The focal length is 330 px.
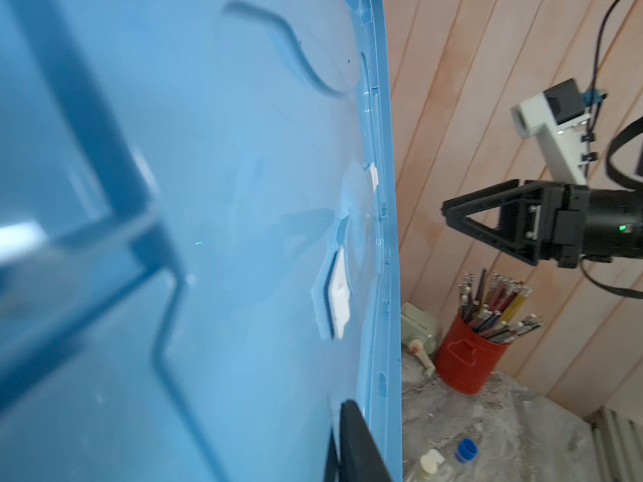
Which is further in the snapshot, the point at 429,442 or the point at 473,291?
the point at 473,291

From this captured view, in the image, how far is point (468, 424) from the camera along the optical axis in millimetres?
549

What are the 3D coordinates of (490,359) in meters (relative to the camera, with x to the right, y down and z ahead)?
(0.280, 0.183, 0.564)

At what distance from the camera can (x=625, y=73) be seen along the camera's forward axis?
51.7 centimetres

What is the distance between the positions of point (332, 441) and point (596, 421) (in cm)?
82.9

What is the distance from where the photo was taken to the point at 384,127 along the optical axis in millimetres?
255

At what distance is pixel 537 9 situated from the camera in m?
0.540

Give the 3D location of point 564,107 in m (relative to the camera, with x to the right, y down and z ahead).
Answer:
(0.208, -0.107, 0.285)

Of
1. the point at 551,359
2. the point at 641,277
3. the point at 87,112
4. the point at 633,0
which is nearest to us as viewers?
the point at 87,112

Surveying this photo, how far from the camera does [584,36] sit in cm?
52.5

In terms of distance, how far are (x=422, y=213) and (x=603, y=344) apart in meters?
0.401

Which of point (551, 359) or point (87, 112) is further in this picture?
point (551, 359)

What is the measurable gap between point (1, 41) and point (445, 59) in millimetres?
708

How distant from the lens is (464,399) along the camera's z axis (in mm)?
590

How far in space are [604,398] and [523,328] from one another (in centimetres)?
33.6

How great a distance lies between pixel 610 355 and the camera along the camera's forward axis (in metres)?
0.638

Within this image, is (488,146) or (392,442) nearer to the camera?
(392,442)

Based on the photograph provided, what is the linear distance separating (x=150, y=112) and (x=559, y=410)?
0.801 m

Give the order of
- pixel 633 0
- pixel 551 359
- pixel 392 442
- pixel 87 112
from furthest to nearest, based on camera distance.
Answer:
pixel 551 359
pixel 633 0
pixel 392 442
pixel 87 112

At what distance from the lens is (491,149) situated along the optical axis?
2.075 ft

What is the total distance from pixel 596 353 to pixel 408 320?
364 millimetres

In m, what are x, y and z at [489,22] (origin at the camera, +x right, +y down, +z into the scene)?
(0.293, -0.358, 0.574)

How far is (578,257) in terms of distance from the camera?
27.5 centimetres
